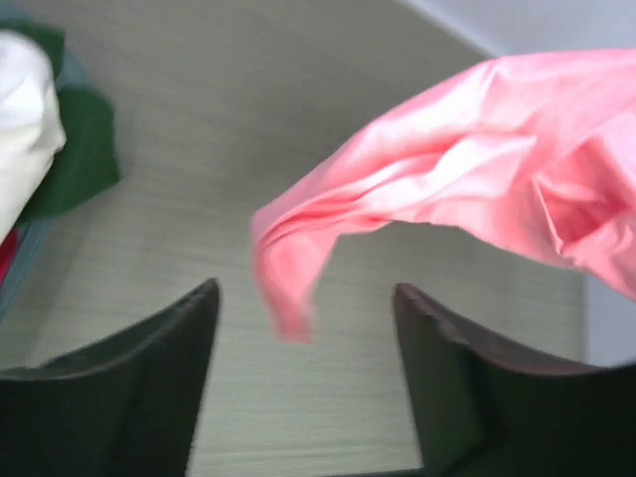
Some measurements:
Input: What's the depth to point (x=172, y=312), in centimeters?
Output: 10.8 centimeters
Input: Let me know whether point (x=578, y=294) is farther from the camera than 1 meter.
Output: no
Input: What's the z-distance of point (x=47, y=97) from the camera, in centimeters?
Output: 28.4 centimeters
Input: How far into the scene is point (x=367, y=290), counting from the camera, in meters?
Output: 0.514 meters
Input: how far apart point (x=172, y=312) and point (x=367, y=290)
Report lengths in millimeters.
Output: 421 millimeters
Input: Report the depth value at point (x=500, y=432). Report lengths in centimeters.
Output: 6.7 centimeters
